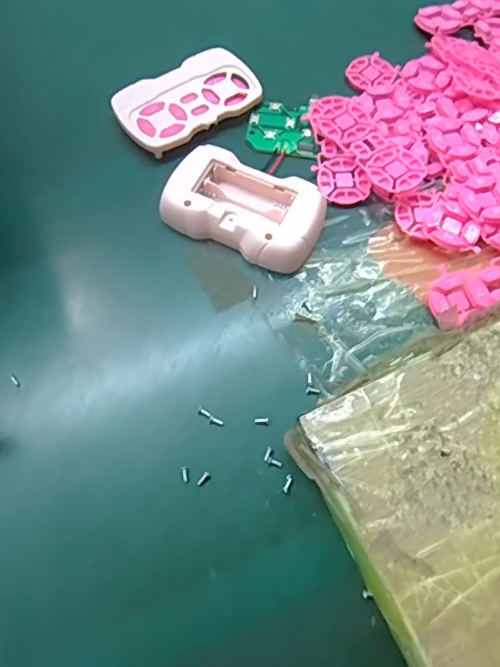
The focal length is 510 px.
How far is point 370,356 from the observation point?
25.6 centimetres

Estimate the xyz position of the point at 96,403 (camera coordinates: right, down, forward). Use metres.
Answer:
(-0.074, 0.034, 0.244)

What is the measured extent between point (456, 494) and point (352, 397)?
0.185 feet

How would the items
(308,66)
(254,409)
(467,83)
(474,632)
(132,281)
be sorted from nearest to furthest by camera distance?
(474,632) → (254,409) → (132,281) → (467,83) → (308,66)

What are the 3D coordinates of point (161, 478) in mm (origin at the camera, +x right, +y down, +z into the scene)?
(-40, 65, 228)

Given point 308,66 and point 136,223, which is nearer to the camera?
point 136,223

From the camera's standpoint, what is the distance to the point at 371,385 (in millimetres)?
224

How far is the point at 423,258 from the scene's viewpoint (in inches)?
11.19

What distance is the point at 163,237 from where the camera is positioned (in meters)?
0.287

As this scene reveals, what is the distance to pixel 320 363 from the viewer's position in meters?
0.254

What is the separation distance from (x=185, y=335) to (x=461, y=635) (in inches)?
6.79

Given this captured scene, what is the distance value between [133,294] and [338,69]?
0.214 metres

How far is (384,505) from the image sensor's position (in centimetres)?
20.3

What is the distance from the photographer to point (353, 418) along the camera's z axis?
0.217 metres

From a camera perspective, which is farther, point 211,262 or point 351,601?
point 211,262

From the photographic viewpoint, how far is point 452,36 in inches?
13.61

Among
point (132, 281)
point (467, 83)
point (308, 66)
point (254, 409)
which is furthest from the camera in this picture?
point (308, 66)

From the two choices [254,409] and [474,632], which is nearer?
[474,632]

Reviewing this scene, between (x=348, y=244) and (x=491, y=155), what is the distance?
0.105 meters

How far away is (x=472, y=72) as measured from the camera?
32.1cm

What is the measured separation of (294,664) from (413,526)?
7.3 centimetres

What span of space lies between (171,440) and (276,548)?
6.6 centimetres

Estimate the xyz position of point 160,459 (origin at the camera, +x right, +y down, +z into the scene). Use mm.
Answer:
(-41, 58, 232)
